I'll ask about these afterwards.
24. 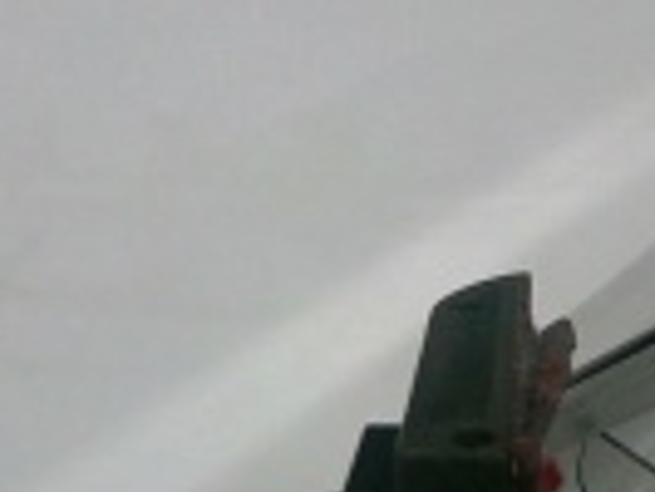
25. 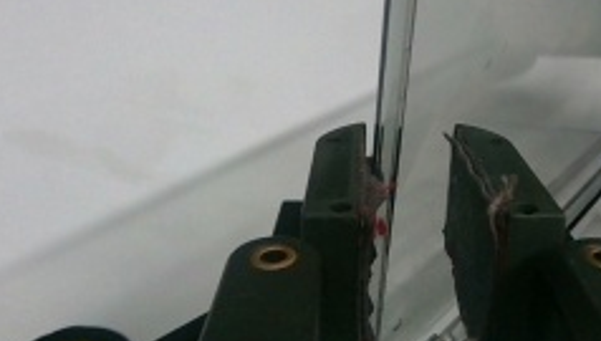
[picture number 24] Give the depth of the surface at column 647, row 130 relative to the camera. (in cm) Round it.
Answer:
31
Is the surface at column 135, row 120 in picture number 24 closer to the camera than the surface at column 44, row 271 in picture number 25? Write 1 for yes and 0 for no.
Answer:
0
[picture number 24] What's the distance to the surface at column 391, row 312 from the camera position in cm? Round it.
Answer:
25
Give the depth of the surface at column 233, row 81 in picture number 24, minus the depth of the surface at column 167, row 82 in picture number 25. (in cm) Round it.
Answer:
7
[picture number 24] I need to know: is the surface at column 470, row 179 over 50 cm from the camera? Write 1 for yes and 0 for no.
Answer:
0
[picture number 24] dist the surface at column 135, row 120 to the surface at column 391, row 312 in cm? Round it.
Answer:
10
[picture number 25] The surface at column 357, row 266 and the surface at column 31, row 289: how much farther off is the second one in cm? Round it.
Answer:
10
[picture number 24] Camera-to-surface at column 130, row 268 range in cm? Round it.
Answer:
27
